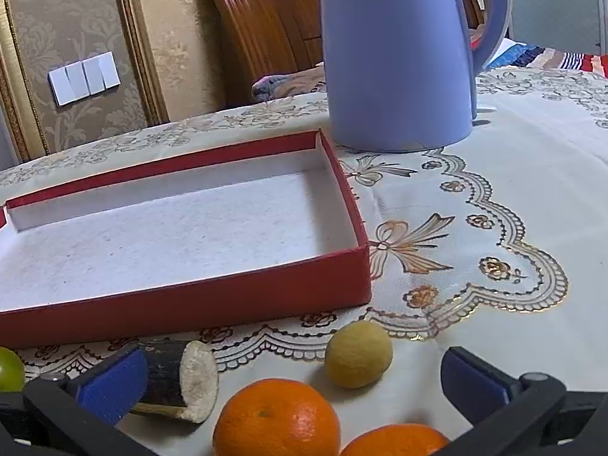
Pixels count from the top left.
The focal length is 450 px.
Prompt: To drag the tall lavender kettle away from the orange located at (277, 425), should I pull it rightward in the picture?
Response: yes

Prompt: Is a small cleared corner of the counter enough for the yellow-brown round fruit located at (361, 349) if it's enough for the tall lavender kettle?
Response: yes

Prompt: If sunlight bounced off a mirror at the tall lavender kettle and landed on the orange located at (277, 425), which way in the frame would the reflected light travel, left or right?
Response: left

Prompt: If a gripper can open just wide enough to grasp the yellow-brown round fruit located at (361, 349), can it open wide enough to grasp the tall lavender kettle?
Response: no

